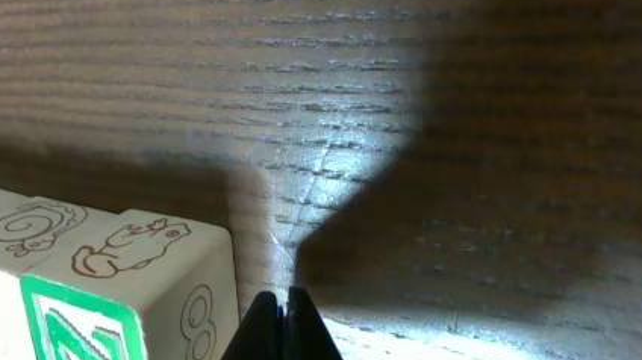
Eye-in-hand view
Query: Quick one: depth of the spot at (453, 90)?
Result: 78 millimetres, roughly.
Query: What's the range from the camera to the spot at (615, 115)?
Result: That's 71 millimetres.
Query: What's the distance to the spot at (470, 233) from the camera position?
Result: 85 millimetres, roughly.
